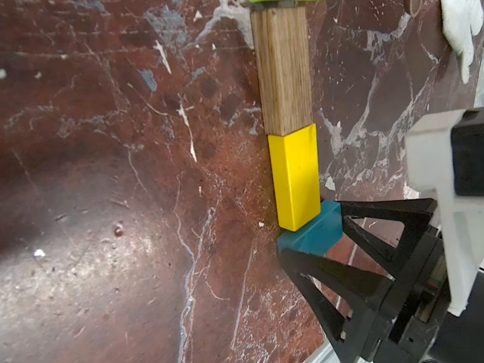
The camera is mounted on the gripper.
Tell me the actual length of the yellow block at x=295, y=172.
2.3 inches
The wood block at x=279, y=24 — depth?
6.6 inches
